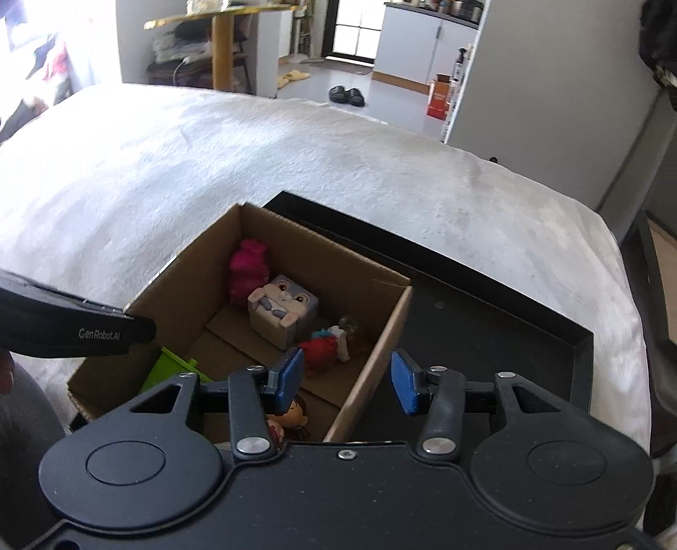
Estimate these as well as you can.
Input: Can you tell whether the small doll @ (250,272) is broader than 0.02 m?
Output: yes
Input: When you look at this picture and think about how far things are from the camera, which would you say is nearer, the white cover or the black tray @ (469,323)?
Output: the black tray
